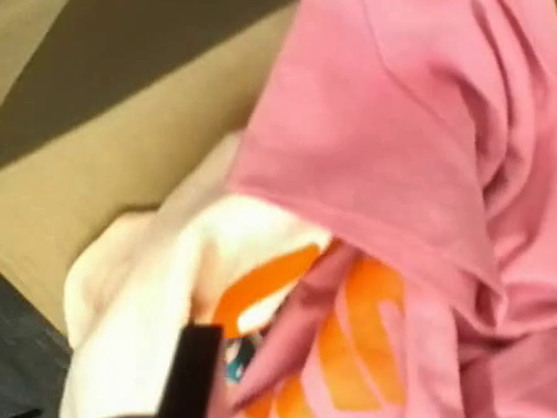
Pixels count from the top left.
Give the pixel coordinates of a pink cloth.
column 478, row 240
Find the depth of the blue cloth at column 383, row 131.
I don't see the blue cloth anywhere in the frame.
